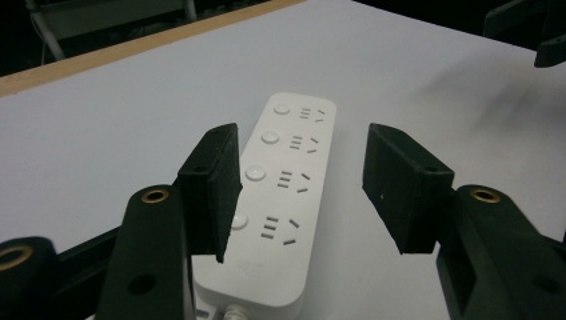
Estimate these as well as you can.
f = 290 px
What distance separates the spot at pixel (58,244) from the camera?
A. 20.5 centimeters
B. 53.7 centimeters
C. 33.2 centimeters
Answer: A.
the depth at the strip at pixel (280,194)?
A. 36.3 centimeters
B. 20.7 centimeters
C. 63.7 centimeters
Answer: B.
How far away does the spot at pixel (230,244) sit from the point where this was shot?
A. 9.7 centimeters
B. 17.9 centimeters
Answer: B.
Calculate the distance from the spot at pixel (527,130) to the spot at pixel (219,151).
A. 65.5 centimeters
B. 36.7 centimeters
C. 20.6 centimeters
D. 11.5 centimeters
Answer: B.
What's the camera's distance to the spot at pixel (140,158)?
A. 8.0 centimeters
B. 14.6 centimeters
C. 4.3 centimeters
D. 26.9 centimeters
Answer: D.
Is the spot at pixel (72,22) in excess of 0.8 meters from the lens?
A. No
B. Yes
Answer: B.
